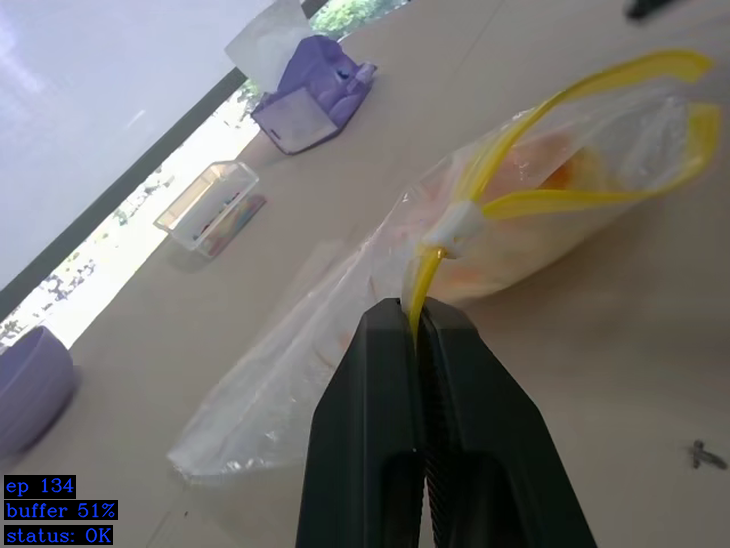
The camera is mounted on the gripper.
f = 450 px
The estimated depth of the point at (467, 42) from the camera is three hundred ninety millimetres.
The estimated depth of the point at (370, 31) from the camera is six hundred seventy-six millimetres.
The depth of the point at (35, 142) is six hundred twenty-three millimetres.
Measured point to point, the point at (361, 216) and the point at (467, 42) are two hundred thirteen millimetres apart.
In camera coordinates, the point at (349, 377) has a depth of seventy-one millimetres.
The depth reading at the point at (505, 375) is seventy millimetres.
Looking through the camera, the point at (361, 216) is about two hundred ninety-seven millimetres away.
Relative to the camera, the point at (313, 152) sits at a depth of four hundred forty-eight millimetres.
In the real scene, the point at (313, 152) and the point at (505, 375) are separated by four hundred eleven millimetres, point to point.
